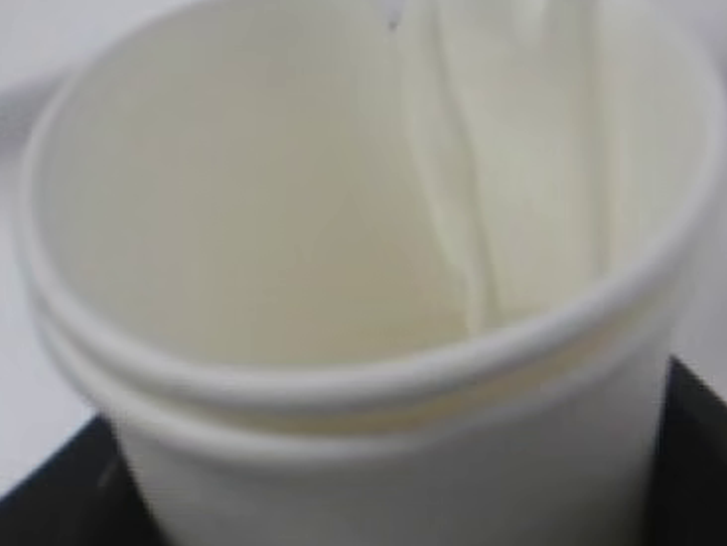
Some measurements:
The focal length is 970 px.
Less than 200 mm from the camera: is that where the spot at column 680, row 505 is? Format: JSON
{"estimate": true}

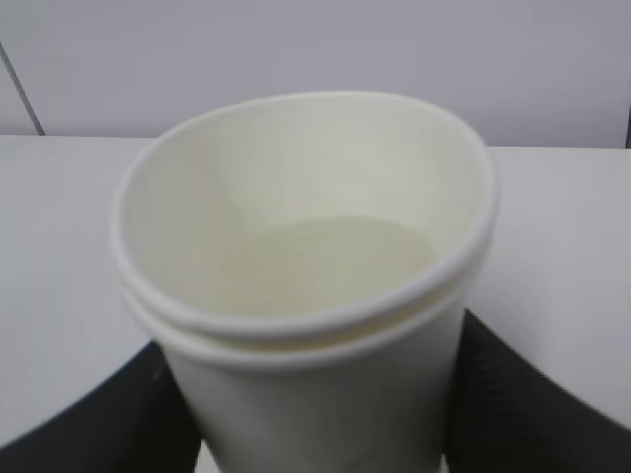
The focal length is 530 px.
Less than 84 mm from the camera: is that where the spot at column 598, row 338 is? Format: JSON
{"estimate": false}

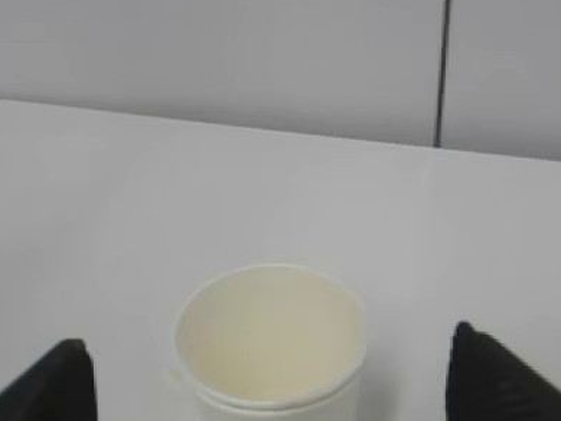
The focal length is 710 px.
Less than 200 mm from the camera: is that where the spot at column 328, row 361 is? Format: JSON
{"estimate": false}

